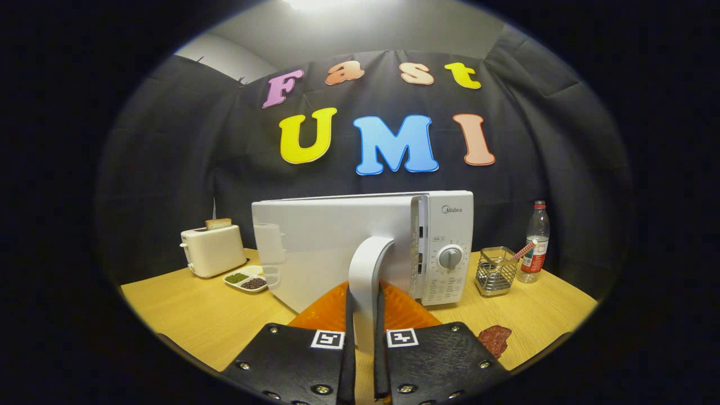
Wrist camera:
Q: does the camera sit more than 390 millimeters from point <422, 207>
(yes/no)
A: no
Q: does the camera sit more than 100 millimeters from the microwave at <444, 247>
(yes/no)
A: yes
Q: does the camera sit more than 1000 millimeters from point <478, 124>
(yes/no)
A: no
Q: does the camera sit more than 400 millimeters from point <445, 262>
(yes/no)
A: no
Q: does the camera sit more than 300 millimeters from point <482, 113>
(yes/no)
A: yes
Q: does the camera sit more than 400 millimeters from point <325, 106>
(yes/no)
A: yes
